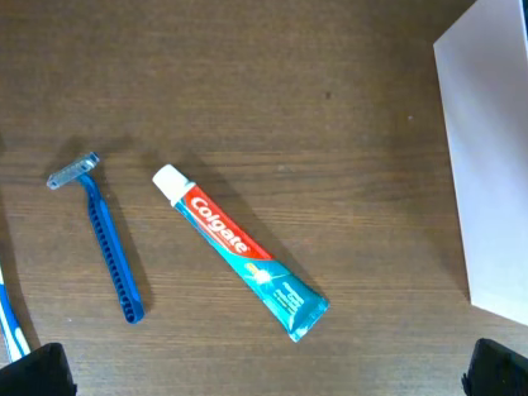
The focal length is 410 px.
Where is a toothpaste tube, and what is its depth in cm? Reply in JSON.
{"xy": [295, 305], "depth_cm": 27.5}
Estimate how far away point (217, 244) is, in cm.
26.6
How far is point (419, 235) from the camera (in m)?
0.29
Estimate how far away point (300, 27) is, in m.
0.29
